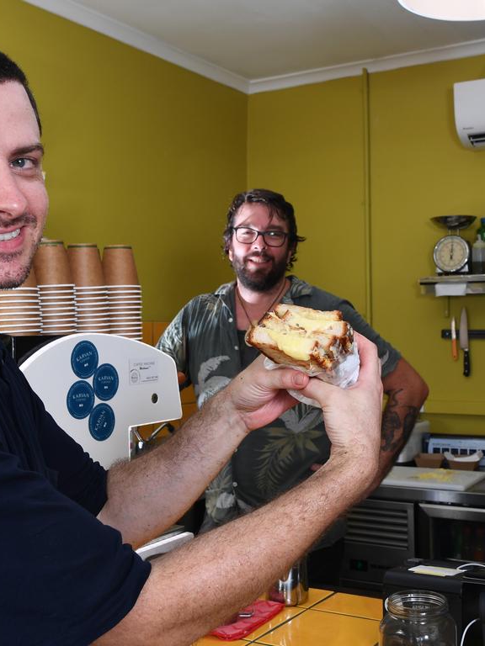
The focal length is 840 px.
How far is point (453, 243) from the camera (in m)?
3.908
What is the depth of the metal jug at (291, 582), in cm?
179.6
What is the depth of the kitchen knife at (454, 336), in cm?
395.9
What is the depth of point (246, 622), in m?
1.678
